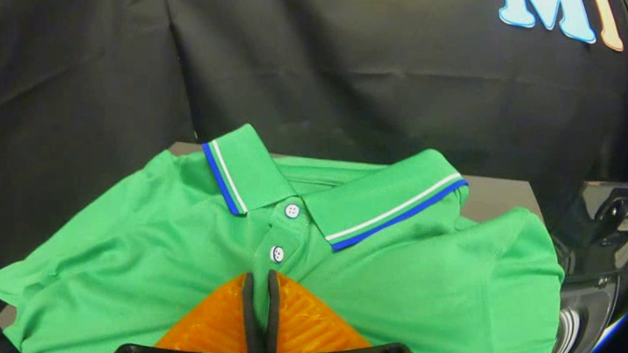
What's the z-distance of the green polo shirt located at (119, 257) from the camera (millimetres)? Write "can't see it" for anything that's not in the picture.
The green polo shirt located at (119, 257) is at a depth of 154 mm.

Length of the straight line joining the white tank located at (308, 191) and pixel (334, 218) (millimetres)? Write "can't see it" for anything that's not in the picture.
can't see it

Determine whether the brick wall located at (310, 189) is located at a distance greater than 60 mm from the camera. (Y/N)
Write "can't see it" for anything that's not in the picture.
can't see it

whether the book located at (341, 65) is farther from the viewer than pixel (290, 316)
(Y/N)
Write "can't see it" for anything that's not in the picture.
can't see it

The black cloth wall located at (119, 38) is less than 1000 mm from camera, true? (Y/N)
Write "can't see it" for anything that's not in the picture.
Y

